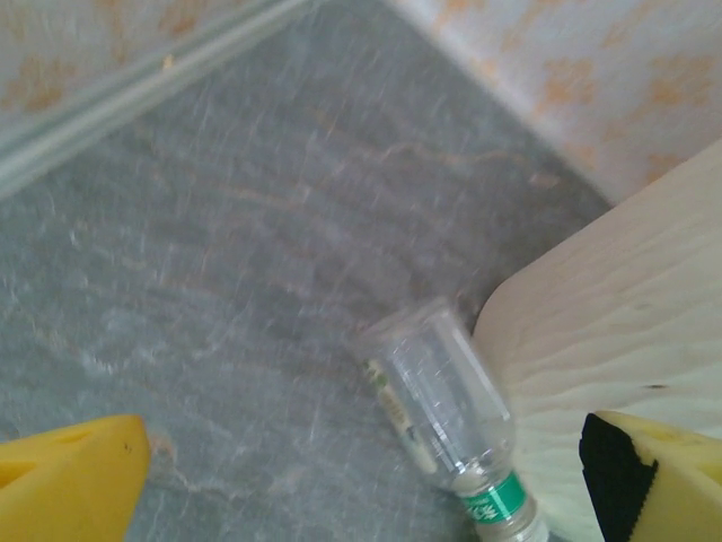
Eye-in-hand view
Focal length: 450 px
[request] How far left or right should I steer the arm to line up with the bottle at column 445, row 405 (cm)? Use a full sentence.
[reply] With respect to the gripper tips, the lateral displacement of the bottle at column 445, row 405 is 4.8 cm to the right.
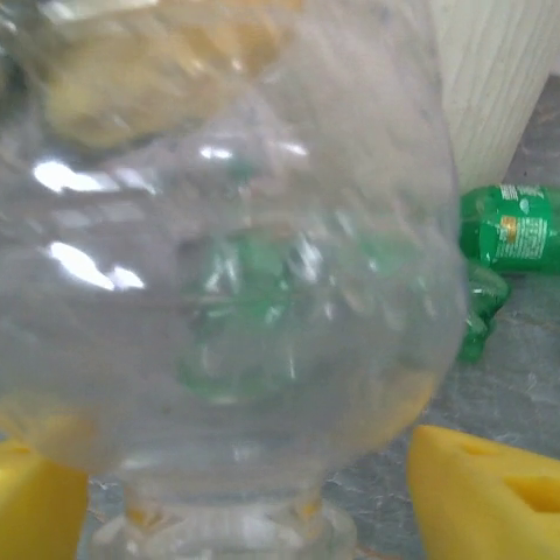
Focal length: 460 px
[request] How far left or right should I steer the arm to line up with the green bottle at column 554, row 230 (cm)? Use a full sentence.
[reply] With respect to the gripper tips, the lateral displacement of the green bottle at column 554, row 230 is 19.3 cm to the right.
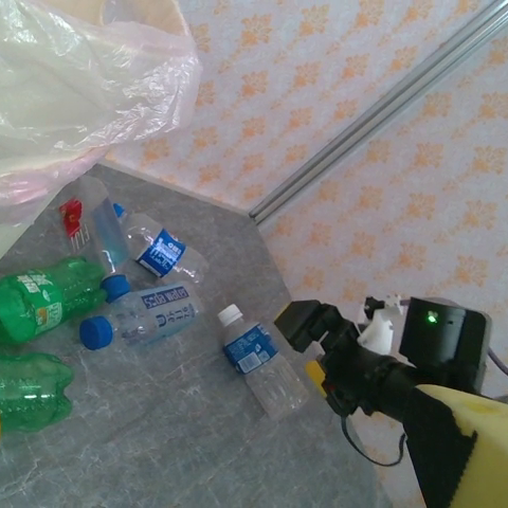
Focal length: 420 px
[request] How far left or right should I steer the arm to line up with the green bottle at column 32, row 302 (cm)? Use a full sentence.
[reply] With respect to the gripper tips, the lateral displacement of the green bottle at column 32, row 302 is 14.4 cm to the left.
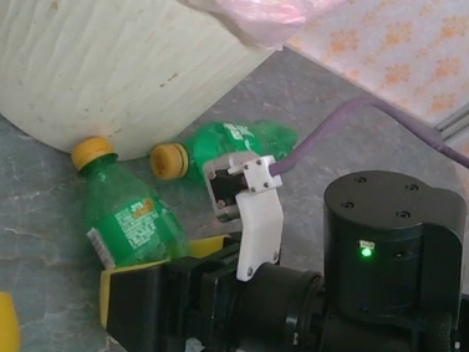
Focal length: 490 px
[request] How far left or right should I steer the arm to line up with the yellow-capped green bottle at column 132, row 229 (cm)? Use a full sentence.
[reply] With respect to the gripper tips, the lateral displacement of the yellow-capped green bottle at column 132, row 229 is 8.2 cm to the left.
